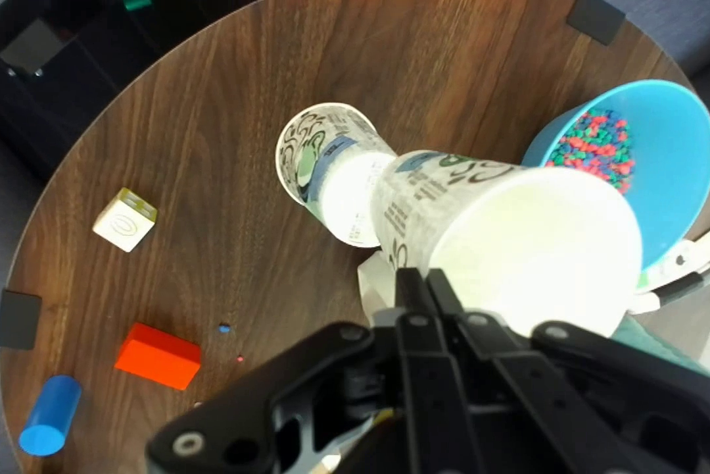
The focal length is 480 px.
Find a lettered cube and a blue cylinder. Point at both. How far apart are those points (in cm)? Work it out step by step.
Lettered cube: pixel (123, 220), depth ≈ 34.6 cm
Blue cylinder: pixel (50, 415), depth ≈ 36.8 cm
Offset across the image ≈ 16.2 cm
Depth offset = 36.8 − 34.6 = 2.2 cm
Straight-line distance = √(offset across the image² + depth offset²) = √(16.2² + 2.2²) = 16.3 cm
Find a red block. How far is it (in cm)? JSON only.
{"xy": [158, 356], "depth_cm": 39.3}
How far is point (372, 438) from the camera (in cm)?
9.0
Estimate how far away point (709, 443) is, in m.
0.093
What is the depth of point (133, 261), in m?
0.390
